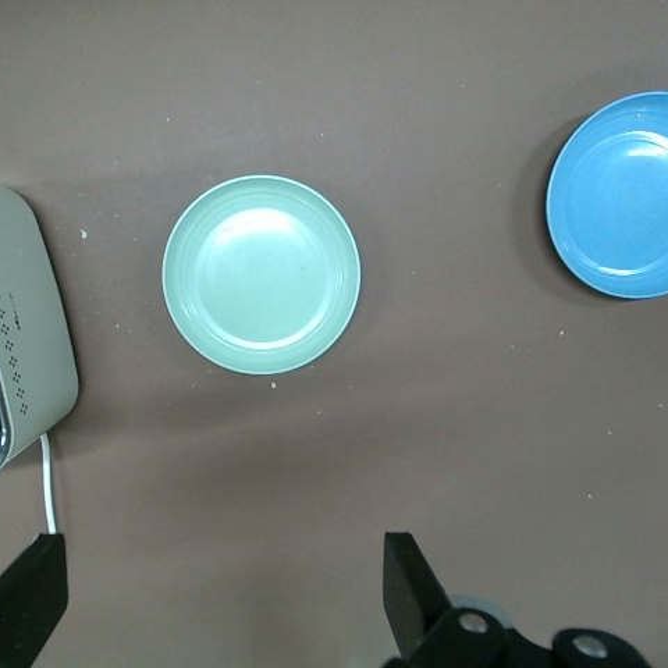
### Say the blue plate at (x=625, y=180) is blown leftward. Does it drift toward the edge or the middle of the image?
The middle.

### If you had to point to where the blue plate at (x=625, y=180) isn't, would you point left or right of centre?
Left.

